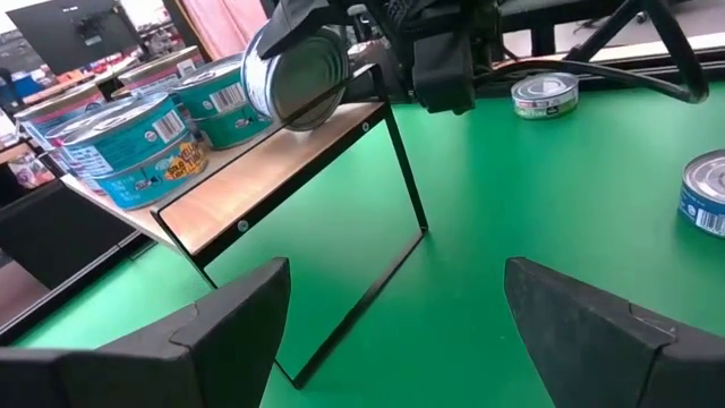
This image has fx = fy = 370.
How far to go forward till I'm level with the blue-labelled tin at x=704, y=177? ~6.9 in.
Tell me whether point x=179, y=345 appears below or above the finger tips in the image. Below.
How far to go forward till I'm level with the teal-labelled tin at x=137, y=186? ~6.9 in.
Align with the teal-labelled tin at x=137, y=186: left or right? Left.
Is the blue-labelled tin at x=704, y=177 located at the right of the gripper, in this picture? Yep.
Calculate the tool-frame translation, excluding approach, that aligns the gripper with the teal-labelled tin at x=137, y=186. 7.4 in left, then 1.0 in down.
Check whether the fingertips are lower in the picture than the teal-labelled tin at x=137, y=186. Yep.
